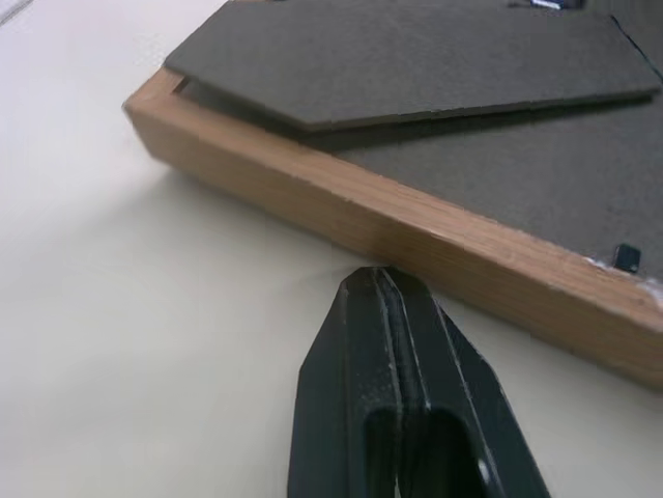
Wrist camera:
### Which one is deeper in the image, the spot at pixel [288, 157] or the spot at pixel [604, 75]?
spot at pixel [604, 75]

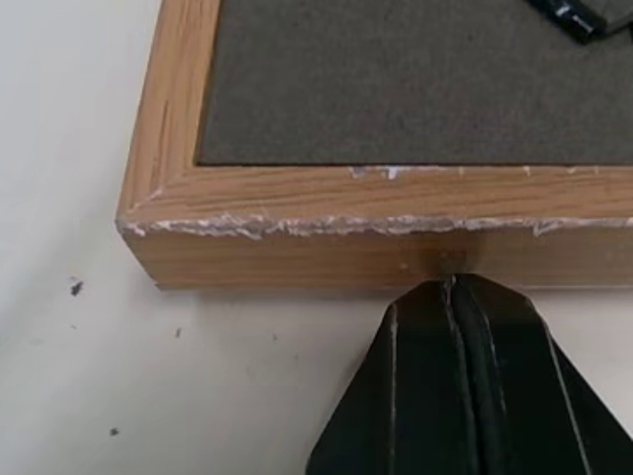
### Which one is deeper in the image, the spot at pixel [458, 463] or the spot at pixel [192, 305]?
spot at pixel [192, 305]

